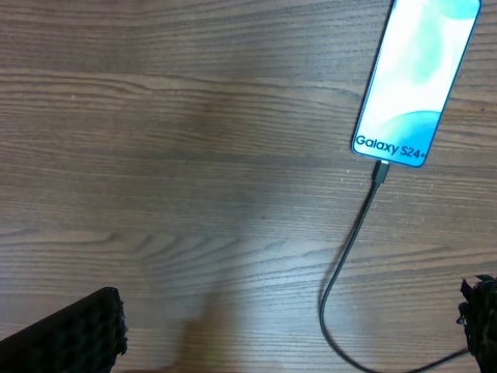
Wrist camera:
In the left-right direction, the phone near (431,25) is displaced from the claw by 128 mm to the right.
Along the tool axis, the phone sits beyond the tool tip by 256 mm.
